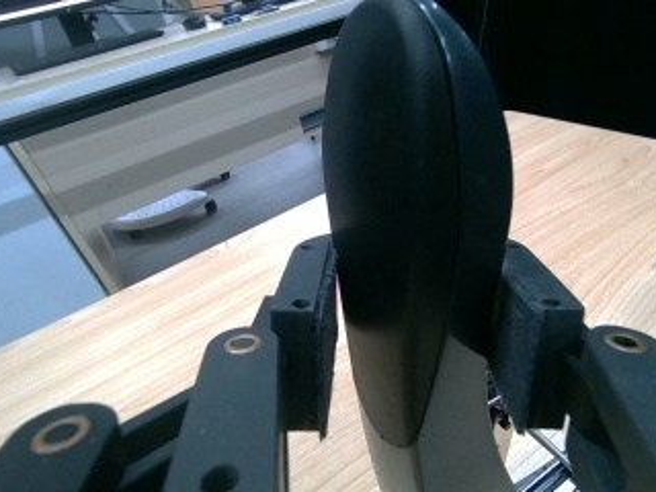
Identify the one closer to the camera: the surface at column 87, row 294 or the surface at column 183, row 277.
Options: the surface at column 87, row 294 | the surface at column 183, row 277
the surface at column 183, row 277
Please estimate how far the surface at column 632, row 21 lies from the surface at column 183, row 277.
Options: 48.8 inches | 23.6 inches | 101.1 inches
48.8 inches
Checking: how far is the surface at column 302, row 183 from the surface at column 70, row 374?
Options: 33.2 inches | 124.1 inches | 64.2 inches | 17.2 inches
64.2 inches
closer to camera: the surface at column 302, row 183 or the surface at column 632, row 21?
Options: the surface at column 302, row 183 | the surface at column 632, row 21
the surface at column 632, row 21
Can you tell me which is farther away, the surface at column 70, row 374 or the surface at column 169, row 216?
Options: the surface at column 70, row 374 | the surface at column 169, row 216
the surface at column 169, row 216
